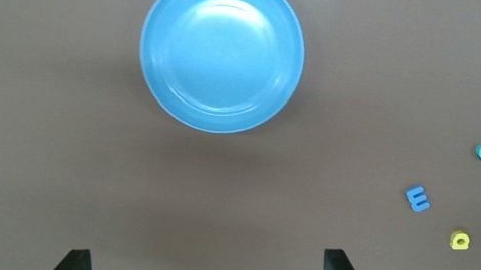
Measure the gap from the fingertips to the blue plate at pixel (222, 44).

355mm

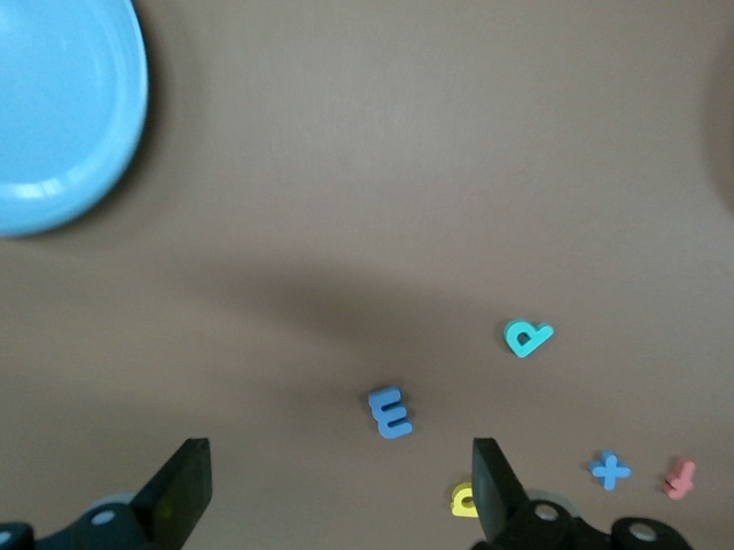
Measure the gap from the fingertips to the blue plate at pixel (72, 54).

284mm

